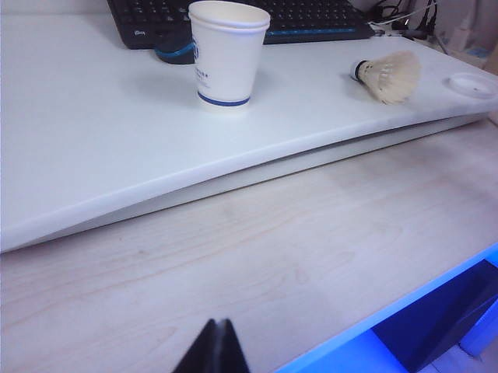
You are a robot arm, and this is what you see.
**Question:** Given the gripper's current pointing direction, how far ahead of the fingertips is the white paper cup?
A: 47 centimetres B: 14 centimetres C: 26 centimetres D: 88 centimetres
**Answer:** C

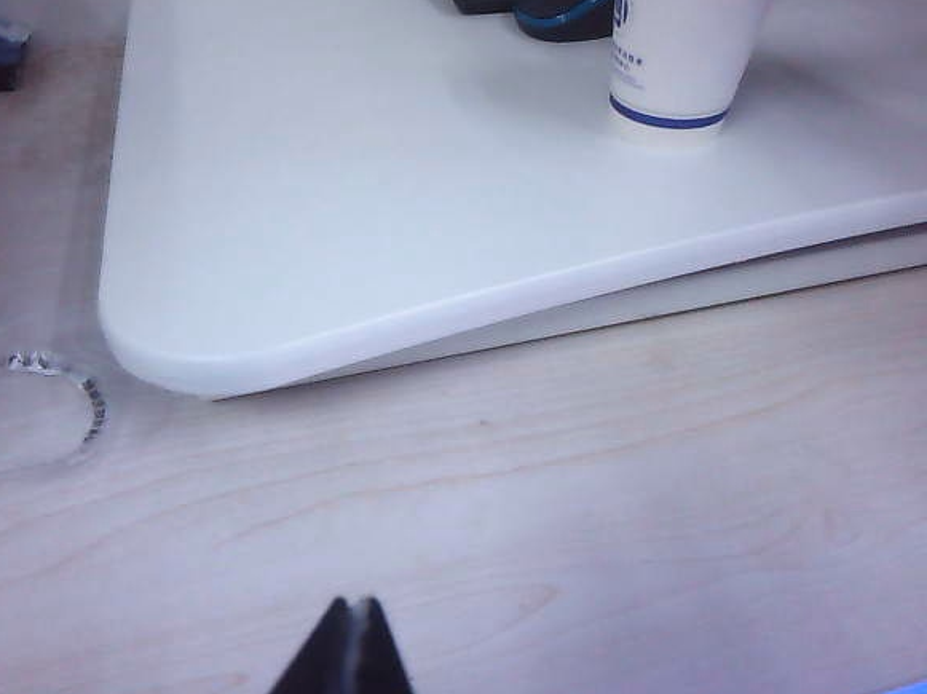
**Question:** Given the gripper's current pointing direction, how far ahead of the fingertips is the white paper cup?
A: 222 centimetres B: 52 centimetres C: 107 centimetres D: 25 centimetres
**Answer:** D

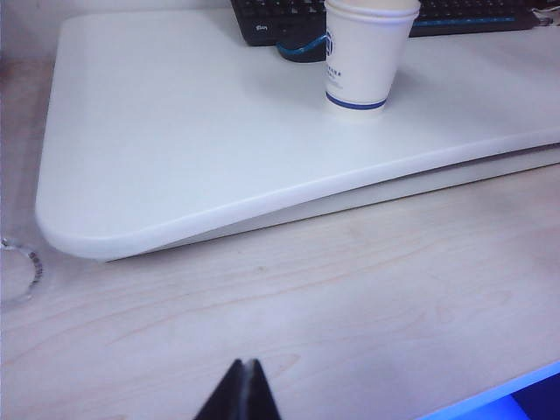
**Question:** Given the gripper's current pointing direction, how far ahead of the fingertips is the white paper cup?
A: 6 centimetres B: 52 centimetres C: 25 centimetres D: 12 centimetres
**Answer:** C

